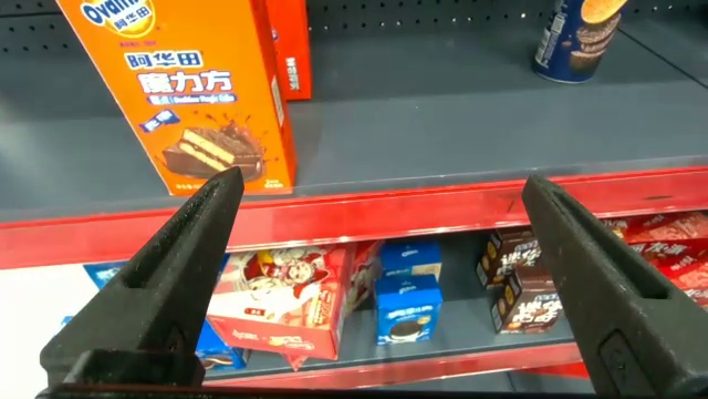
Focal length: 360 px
viewer distance to the spot at pixel (458, 211) ... 11 inches.
camera-to-orange box at (183, 94) distance ... 8 inches.
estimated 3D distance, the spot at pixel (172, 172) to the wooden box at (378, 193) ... Not in frame.
